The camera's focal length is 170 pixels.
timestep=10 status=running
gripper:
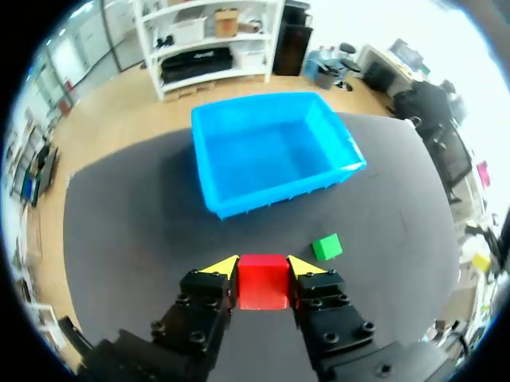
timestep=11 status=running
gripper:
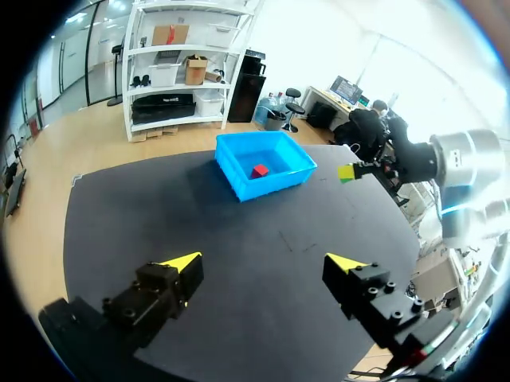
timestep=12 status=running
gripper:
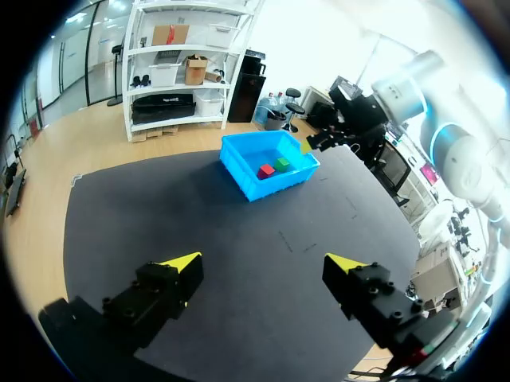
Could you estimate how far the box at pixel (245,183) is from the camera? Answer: around 0.366 meters
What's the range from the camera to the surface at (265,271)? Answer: around 0.286 meters
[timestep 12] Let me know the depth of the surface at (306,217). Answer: around 0.402 meters
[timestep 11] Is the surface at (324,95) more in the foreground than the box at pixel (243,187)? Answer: no
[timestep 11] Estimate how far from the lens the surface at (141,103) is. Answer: around 1.175 meters
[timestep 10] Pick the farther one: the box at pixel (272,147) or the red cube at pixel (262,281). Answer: the box
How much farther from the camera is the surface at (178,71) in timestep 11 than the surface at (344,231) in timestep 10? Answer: 0.913 meters
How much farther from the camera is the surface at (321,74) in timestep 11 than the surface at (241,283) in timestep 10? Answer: 2.056 meters
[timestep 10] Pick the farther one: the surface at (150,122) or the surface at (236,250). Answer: the surface at (150,122)
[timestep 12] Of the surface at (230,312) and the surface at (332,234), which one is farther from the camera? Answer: the surface at (332,234)
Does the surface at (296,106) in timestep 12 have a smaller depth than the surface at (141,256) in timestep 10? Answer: no
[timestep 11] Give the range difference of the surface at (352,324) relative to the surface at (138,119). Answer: around -0.985 meters
